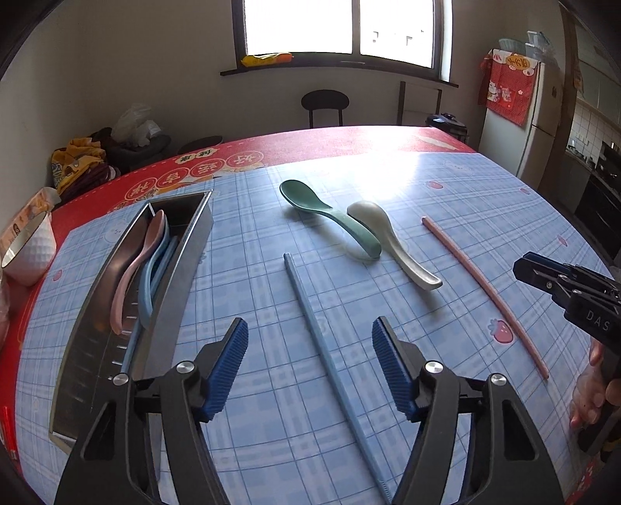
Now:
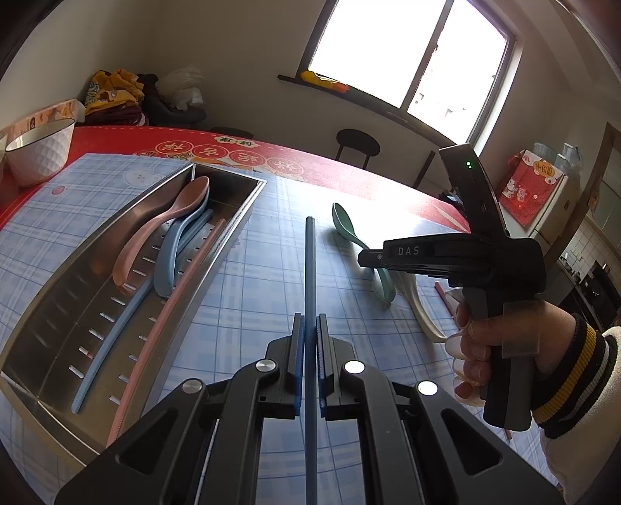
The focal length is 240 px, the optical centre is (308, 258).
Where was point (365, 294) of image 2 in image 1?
[337, 260]
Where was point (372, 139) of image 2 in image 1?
[336, 92]
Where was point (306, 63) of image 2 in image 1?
[241, 50]
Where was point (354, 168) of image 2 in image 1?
[318, 130]
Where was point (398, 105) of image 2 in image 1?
[349, 51]
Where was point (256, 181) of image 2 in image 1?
[202, 194]
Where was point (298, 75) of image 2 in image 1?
[239, 64]
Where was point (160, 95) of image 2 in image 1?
[119, 142]
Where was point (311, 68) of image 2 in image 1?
[248, 52]
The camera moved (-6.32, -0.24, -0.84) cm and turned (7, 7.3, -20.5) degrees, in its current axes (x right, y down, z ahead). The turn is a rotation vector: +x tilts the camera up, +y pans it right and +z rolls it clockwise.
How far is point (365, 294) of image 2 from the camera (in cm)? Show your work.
In image 1: (337, 260)
Lens distortion: small
Corrected for the turn = (337, 260) rotated by (-7, -7.3, 20.5) degrees = (299, 293)
Shift in x = 299 - 365 = -66 px
Pixels from centre = 299 - 308 = -9 px
Depth = (focal length × move right - pixels from centre × move ahead) / shift = (240 × (-6.32) - (-9) × (-0.84)) / (-66) = (-1516.8 - 7.56) / (-66) = -1524.36 / (-66) = 23.1 cm
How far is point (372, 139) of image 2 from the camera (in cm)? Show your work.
In image 1: (336, 92)
Lens distortion: too large to triangulate
Estimated depth ≈ 112.7 cm
